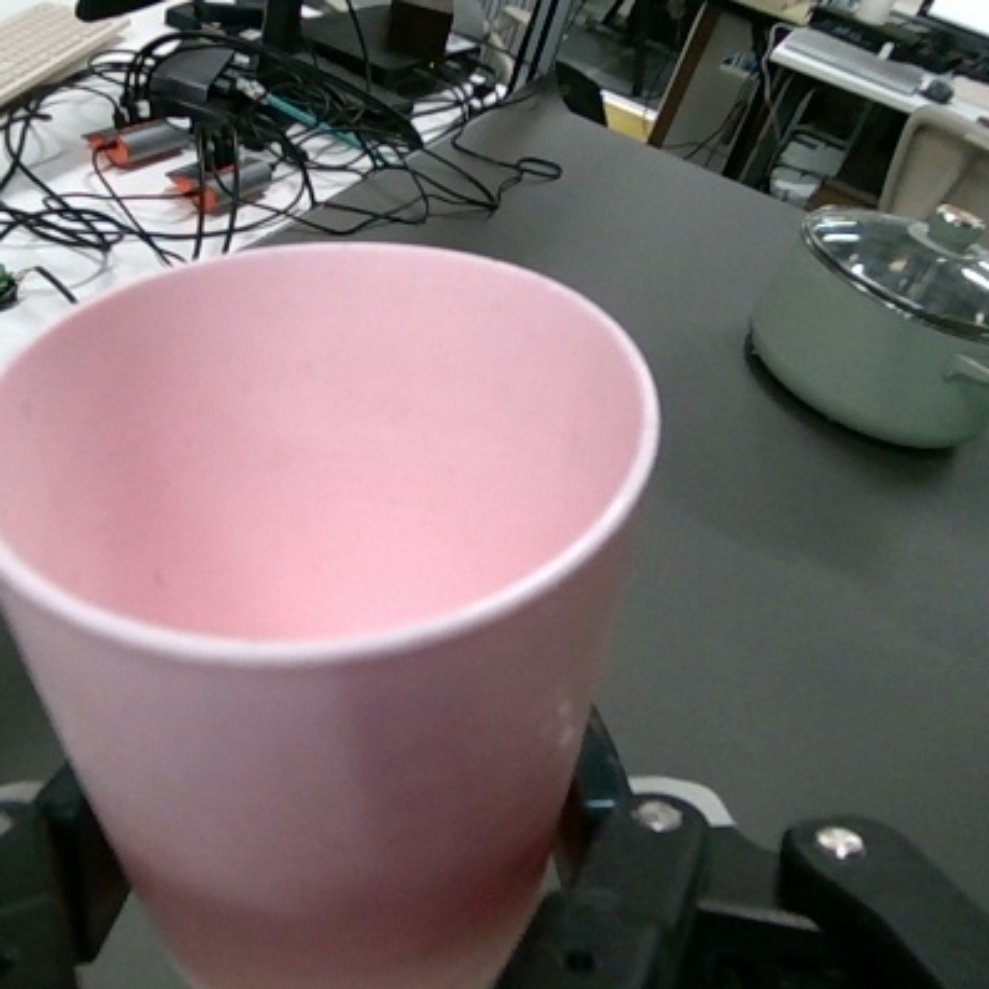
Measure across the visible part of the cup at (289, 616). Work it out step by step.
True size: about 5.4 cm
Edges: (3, 616), (611, 616)
Size in pixels = 611 - 3 = 608 px
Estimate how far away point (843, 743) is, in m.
0.598
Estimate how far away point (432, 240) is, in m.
0.994
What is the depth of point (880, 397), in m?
0.852
